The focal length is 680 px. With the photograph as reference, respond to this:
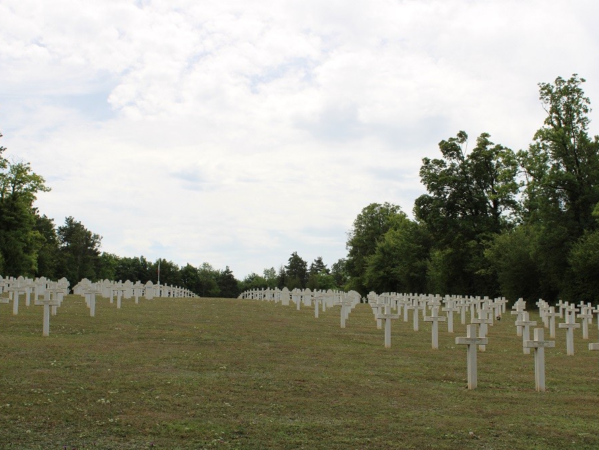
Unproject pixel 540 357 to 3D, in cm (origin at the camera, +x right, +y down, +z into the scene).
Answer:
(400, 220, 1119)

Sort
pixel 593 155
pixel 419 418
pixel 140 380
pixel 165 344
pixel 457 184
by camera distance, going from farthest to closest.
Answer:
pixel 457 184, pixel 593 155, pixel 165 344, pixel 140 380, pixel 419 418

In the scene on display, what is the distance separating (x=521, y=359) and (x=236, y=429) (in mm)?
9251

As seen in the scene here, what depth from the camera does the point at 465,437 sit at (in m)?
7.81

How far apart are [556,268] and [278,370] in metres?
34.7

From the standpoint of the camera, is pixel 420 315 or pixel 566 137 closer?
pixel 420 315

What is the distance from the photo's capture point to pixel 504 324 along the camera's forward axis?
2651cm

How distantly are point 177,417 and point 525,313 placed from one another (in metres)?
10.9

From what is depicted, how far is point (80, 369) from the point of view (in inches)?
436

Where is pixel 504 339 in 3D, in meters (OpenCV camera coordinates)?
(6.04, 3.36, 19.88)

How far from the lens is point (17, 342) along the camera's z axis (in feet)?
45.5

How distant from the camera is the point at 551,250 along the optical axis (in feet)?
139

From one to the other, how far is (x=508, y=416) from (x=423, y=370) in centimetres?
400

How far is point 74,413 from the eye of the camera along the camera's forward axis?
821 centimetres

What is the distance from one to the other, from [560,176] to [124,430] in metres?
38.1

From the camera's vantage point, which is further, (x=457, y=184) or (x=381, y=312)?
(x=457, y=184)

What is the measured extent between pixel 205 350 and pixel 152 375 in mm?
3382

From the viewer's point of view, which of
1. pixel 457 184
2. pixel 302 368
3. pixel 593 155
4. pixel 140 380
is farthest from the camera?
pixel 457 184

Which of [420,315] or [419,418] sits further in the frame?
[420,315]

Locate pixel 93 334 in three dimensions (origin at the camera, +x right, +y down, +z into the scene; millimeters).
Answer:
(-4898, 2611, 16203)

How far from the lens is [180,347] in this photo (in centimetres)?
1438

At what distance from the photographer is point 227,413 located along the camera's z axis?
8549 millimetres

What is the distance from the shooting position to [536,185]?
42.7 metres
